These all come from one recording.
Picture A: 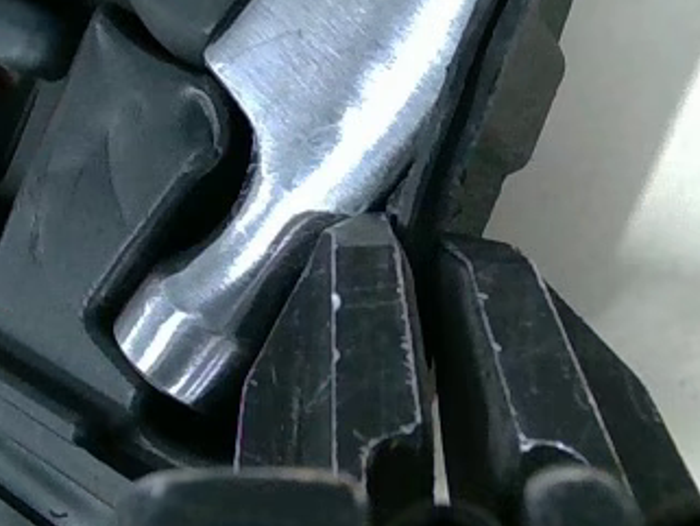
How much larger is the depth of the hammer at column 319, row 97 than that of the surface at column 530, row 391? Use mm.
41
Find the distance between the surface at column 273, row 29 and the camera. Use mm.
119
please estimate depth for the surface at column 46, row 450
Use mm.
127
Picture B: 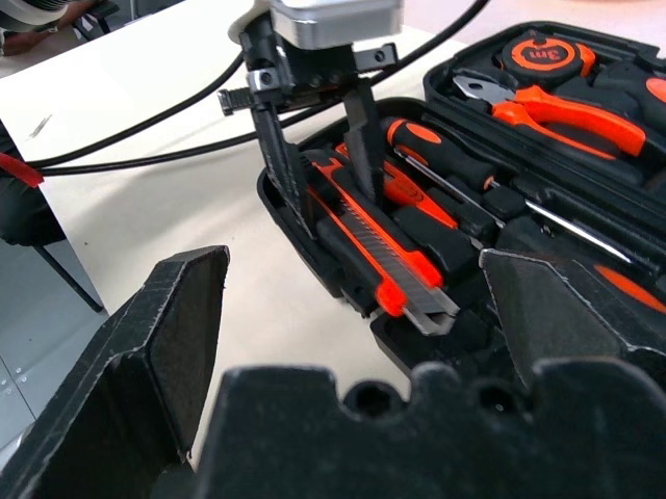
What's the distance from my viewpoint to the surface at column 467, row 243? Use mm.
223
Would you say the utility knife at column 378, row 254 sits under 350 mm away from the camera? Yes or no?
yes
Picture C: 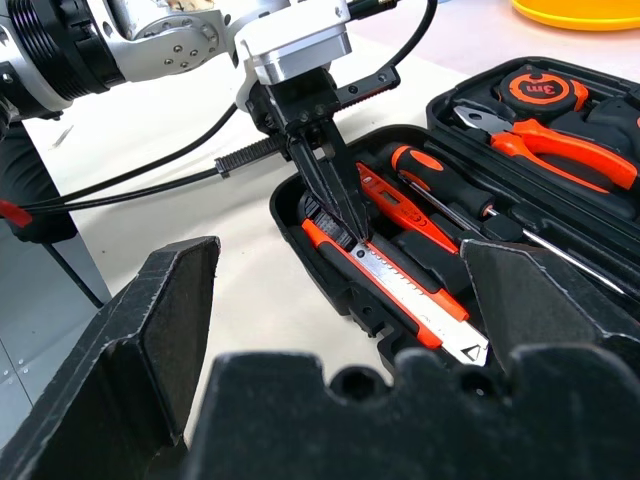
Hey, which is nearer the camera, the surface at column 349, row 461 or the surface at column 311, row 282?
surface at column 349, row 461
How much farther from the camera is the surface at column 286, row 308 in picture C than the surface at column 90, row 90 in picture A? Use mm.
111
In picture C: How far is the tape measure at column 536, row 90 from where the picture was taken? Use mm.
313
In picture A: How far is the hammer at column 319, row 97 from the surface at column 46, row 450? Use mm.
64
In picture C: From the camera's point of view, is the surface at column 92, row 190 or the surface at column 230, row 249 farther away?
surface at column 92, row 190
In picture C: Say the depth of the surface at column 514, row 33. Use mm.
433
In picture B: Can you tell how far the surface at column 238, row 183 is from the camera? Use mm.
310
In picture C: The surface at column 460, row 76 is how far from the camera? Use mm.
389
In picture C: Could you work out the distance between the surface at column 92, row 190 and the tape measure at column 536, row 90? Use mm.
378
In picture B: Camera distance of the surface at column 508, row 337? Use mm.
90
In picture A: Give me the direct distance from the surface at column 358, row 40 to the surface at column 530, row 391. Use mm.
57
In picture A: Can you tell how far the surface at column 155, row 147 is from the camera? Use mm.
128
